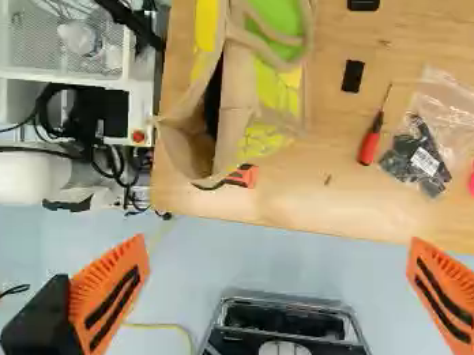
<question>If you were aiming the camera, would you swing it left or right to put the plastic packet @ 447,116 dead centre?
a) left
b) right</question>
<answer>b)</answer>
<question>Assuming grippers parked at each side edge of the image and the closer one picks things up, will the right gripper pick up the plastic packet @ 447,116?
a) no
b) yes</question>
<answer>b)</answer>
